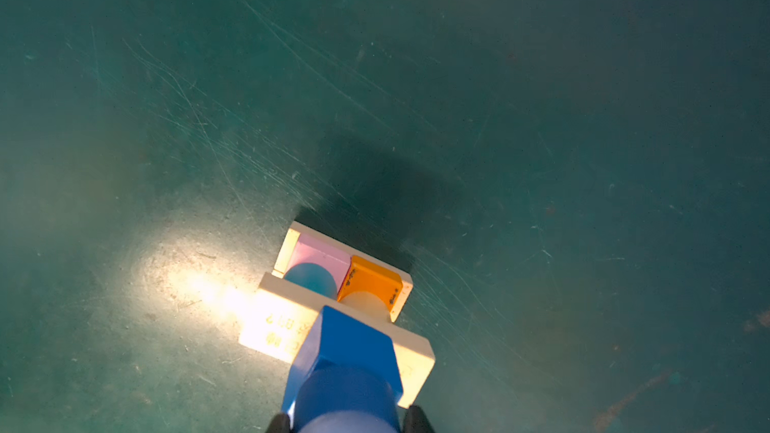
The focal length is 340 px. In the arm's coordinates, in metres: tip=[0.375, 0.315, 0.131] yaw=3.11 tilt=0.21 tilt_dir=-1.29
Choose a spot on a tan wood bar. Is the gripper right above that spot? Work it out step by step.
Tan wood bar: pixel (268, 331)
Going straight down, the gripper lands at: (334, 428)
Gap right in the image ≈ -0.027 m
Gap up in the image ≈ 0.007 m
Image right, in the arm's axes = (cos(yaw), sin(yaw)) = (cos(3.11), sin(3.11)) = (-1.000, 0.032)
Image up, in the arm's axes = (-sin(yaw), cos(yaw)) = (-0.032, -1.000)
Move = gap right × image right + gap up × image up = -0.027 × (-1.000, 0.032) + 0.007 × (-0.032, -1.000) = (0.027, -0.008) m
Goal = tip + move = (0.375, 0.315) + (0.027, -0.008) = (0.402, 0.307) m
Distance to move = √(0.027² + (-0.008)²) = 0.028 m
Lined up (within 0.02 m)? 0.028 ≥ 0.02, so no
